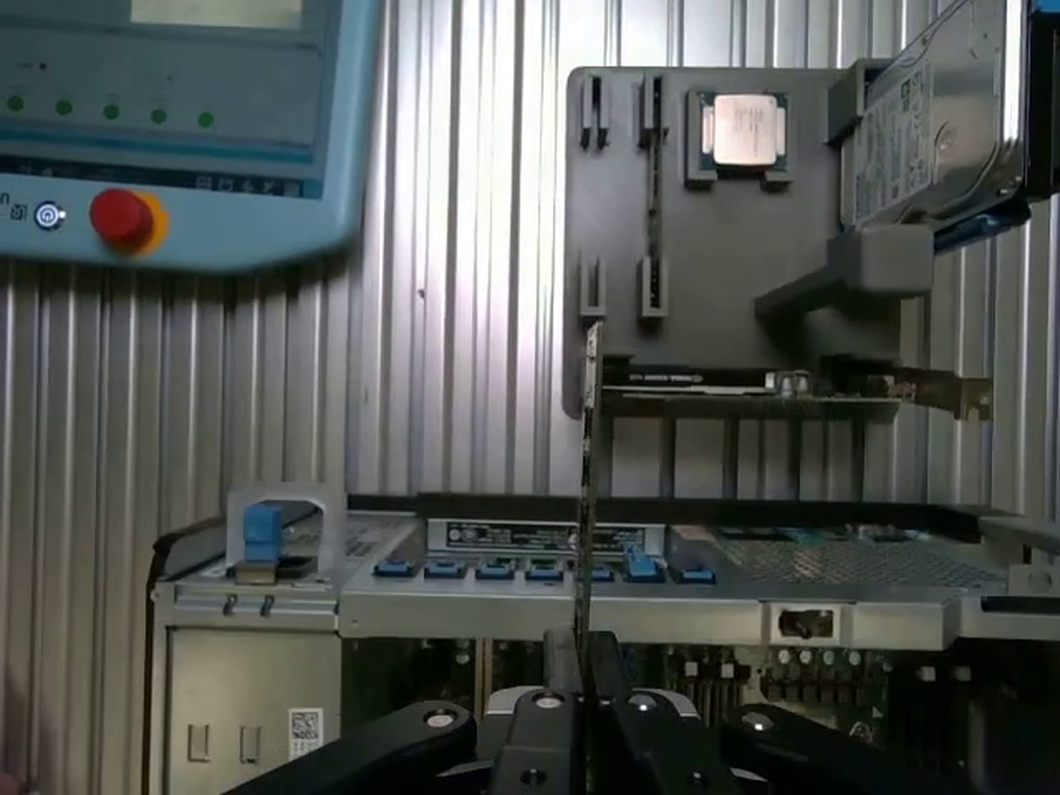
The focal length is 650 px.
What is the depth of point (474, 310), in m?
0.412
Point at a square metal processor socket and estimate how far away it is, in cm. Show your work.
Location: (746, 125)
Opposite edges: (703, 131), (785, 131)
Apparent size = 785 − 703 = 82 px
Actual size ≈ 5.0 cm
Distance from the camera = focal length × actual size / apparent size = 650 × 5.0 / 82 = 39.6 cm
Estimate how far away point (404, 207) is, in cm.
41.2
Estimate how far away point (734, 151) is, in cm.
38.8
